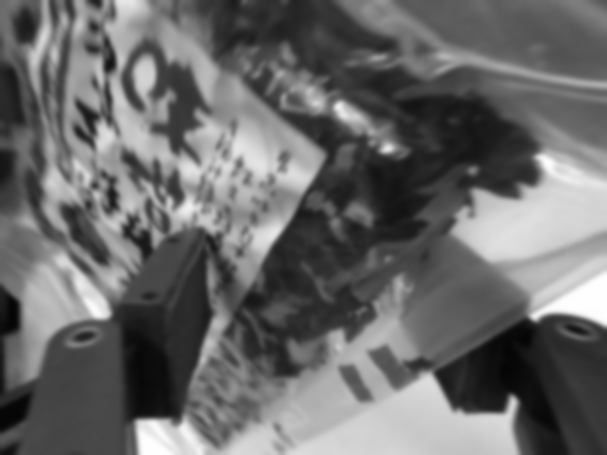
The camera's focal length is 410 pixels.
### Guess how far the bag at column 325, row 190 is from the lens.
0.104m

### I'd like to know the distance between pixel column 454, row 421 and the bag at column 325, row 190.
0.188m

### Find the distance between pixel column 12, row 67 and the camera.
0.145m

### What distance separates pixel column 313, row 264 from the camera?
0.112m

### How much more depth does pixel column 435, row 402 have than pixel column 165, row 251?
0.151m

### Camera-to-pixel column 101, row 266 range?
0.172m

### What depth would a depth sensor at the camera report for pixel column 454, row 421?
0.230m

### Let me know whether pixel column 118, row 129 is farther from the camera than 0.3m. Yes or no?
No

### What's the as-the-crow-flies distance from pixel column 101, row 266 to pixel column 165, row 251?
0.099m

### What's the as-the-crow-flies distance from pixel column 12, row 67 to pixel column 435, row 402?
0.262m

